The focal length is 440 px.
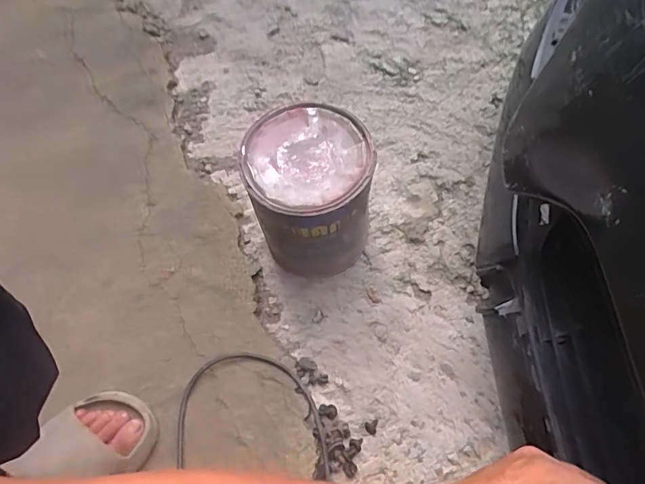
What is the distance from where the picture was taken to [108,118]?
86.6 centimetres

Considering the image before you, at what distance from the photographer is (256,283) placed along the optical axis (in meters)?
0.685

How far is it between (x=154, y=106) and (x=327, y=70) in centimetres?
33.8

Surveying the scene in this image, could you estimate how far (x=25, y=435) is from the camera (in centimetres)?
30.9

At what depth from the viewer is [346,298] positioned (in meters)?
0.673

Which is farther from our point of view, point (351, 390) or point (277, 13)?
point (277, 13)

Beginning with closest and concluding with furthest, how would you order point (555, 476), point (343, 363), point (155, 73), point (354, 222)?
point (555, 476), point (354, 222), point (343, 363), point (155, 73)

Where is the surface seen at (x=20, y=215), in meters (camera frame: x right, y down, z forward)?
(-0.475, -0.042, 0.694)

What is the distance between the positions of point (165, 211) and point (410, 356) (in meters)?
0.453

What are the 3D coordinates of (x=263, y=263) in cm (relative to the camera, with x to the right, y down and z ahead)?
(-9.5, 3.4, 70.5)

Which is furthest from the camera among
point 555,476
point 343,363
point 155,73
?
point 155,73

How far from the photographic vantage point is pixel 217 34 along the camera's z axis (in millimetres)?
959

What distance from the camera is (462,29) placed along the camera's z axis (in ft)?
2.971

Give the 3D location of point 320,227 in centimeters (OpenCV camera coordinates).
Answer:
(-0.2, -1.7, 52.9)

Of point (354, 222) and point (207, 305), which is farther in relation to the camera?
point (207, 305)

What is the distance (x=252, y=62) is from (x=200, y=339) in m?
0.571

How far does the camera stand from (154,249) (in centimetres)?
69.8

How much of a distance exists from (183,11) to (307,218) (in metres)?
0.697

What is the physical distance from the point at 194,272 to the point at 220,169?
0.685 ft

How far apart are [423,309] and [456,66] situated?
49.2 centimetres

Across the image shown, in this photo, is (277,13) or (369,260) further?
(277,13)

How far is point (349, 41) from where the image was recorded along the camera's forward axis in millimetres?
895

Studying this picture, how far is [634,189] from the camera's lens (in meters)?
0.262
